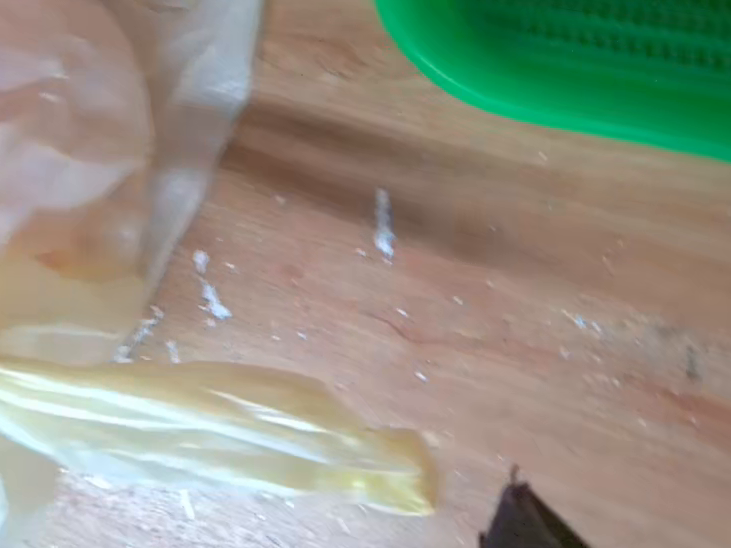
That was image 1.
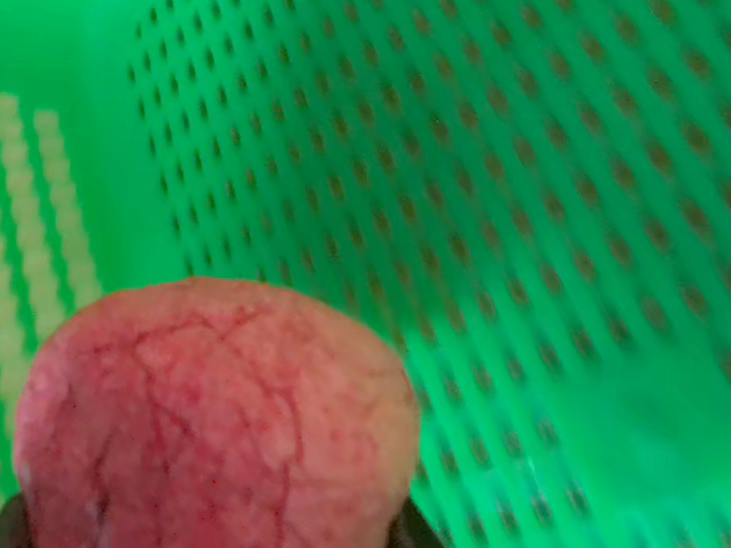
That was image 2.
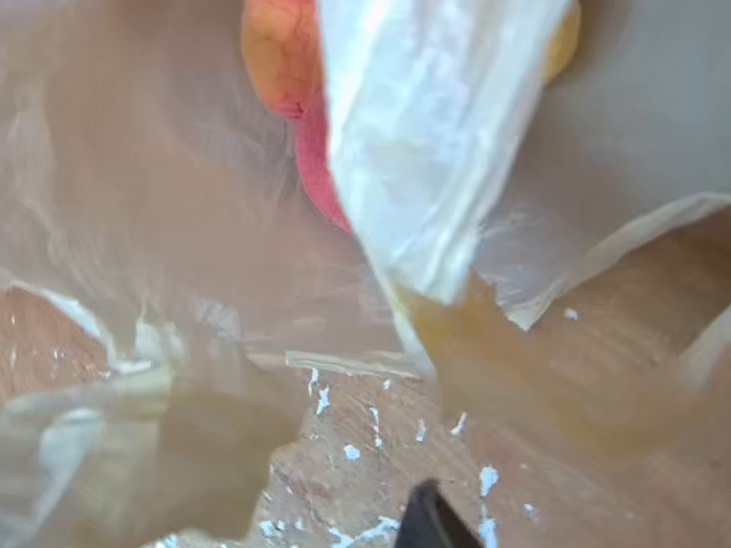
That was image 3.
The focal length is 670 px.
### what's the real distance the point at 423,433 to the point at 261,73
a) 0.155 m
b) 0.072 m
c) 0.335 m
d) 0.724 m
a

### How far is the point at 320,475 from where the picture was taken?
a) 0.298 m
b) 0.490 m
a

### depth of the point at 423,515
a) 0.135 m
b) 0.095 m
b

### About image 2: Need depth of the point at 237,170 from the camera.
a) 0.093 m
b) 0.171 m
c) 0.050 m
b

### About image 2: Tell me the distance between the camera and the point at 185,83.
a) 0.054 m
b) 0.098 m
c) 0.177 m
c

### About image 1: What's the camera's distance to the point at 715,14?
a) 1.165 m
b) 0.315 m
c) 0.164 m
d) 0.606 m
b

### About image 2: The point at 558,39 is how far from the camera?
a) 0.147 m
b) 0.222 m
a

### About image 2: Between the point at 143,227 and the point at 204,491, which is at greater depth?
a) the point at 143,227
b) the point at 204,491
a

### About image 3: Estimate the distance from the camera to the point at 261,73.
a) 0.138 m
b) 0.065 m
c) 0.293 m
c

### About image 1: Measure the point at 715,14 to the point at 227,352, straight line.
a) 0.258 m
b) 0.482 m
a

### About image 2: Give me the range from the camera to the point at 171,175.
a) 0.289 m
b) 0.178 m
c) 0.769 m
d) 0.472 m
b

